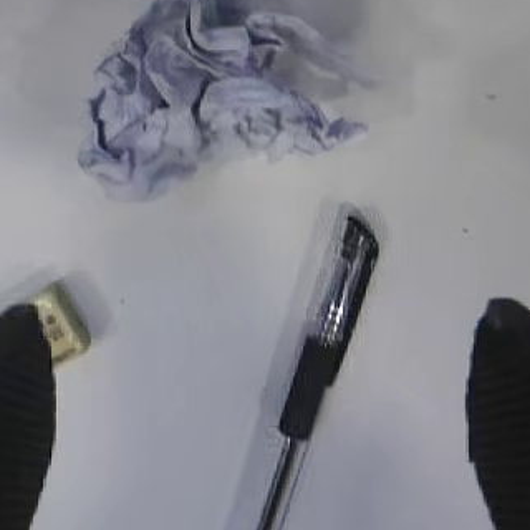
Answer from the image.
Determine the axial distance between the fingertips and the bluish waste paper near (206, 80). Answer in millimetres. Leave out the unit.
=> 97
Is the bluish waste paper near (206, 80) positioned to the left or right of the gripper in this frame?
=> left
